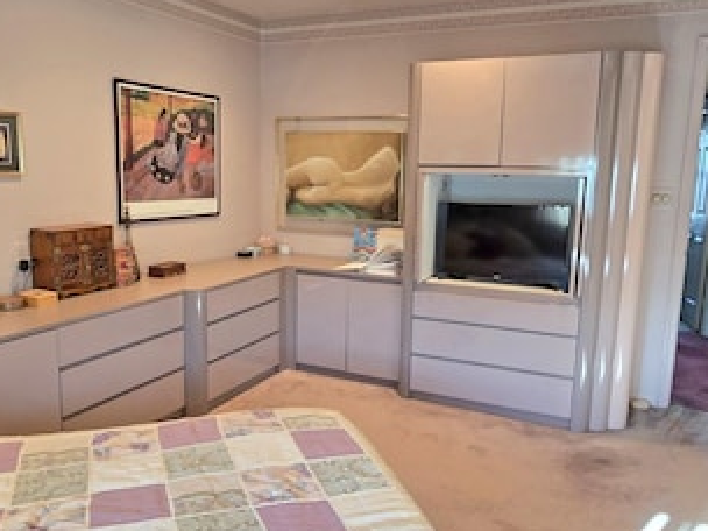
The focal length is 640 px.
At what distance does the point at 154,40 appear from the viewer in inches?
145

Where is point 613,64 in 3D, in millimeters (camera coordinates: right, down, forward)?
(1291, -1000, 3242)

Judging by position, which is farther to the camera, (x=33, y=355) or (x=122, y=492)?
(x=33, y=355)

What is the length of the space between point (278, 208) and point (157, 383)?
1.83 m

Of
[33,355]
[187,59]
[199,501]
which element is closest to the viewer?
[199,501]

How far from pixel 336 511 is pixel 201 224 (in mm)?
2891

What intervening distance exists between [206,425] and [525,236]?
2.22m

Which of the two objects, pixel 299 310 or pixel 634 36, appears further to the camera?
pixel 299 310

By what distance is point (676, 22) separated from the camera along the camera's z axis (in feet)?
11.6

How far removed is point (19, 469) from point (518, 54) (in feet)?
11.2

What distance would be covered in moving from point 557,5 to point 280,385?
282cm

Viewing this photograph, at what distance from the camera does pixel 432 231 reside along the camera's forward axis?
3.89m

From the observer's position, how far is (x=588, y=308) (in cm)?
342

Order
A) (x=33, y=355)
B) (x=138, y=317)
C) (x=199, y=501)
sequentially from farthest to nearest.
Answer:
(x=138, y=317) > (x=33, y=355) > (x=199, y=501)

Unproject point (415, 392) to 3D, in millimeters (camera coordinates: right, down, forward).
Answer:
(374, 785, 3908)

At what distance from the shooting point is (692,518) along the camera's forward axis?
263 centimetres

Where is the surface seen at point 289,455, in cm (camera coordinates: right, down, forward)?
(-20, 59, 194)

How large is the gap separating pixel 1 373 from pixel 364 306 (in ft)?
7.08

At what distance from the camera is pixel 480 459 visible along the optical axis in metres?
3.12

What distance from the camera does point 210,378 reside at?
3577 mm

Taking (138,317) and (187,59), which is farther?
(187,59)

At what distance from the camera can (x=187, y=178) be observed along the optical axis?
403cm

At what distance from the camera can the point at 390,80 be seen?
4238mm
